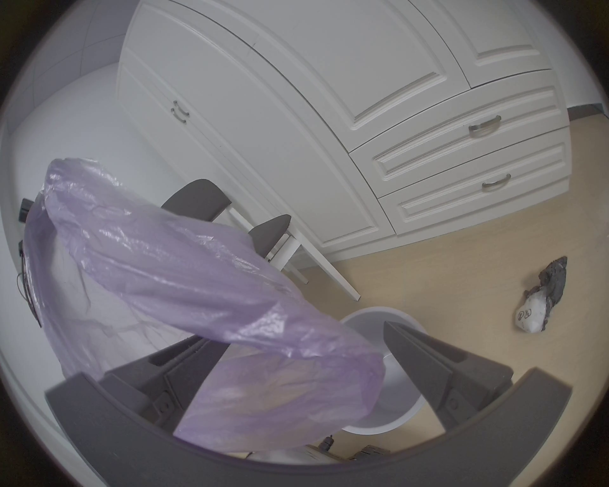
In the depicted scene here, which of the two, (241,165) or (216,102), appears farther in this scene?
(241,165)

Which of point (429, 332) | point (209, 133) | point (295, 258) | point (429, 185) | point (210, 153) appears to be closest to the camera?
point (429, 332)

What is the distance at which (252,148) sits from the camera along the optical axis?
1.783 feet

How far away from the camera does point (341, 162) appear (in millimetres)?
484

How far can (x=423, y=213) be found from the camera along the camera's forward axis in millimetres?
498

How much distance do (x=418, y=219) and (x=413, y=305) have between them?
0.298 meters

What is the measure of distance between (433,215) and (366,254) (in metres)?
0.358

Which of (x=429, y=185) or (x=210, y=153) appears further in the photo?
(x=210, y=153)

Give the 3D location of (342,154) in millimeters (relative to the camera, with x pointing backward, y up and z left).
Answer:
(-464, 276, -116)

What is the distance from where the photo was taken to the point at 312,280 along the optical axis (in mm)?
920

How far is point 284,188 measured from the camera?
2.093 feet

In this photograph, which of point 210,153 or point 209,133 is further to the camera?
point 210,153

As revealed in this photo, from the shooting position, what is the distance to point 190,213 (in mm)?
606

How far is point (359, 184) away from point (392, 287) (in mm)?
389

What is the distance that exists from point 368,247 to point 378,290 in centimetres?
21.5

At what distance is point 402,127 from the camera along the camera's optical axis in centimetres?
34.0

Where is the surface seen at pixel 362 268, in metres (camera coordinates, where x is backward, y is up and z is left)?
(-0.729, -0.112, -0.266)

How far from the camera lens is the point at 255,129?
0.482 metres

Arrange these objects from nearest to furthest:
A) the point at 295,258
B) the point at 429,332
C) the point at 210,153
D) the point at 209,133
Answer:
the point at 429,332
the point at 209,133
the point at 210,153
the point at 295,258

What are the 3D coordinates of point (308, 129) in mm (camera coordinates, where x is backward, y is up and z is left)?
(-437, 346, -11)

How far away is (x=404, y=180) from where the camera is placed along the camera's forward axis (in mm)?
446

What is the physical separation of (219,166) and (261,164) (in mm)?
234

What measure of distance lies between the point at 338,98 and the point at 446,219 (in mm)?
525
